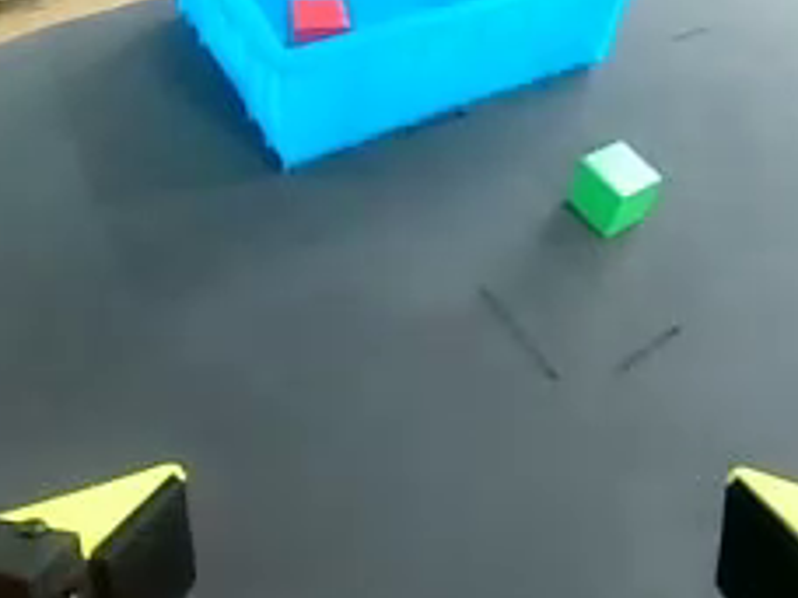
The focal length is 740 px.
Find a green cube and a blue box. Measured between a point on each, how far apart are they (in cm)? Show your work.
Green cube: pixel (614, 187), depth: about 33.7 cm
Blue box: pixel (355, 71), depth: about 33.0 cm
Gap in the image plane: about 13.0 cm
Depth gap = 33.7 - 33.0 = 0.7 cm
Distance = sqrt(gap in the image plane^2 + depth gap^2) = sqrt(13.0^2 + 0.7^2) = 13.0 cm
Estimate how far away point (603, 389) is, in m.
0.296
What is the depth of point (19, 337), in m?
0.268
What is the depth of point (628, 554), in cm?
24.9
